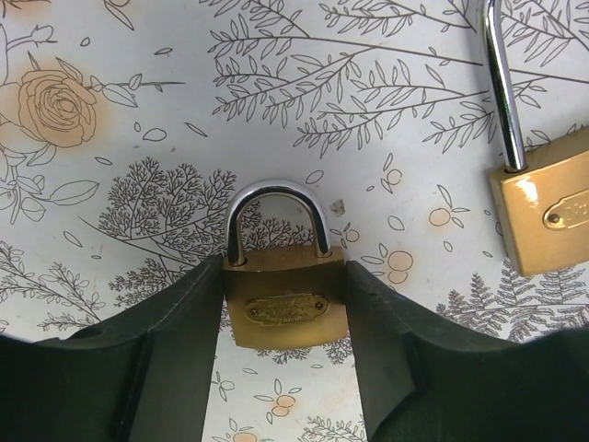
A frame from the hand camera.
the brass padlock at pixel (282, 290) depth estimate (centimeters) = 13.7
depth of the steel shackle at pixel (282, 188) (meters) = 0.132
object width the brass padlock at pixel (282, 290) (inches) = 1.8
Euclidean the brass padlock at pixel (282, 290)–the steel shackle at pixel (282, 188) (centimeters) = 3.9
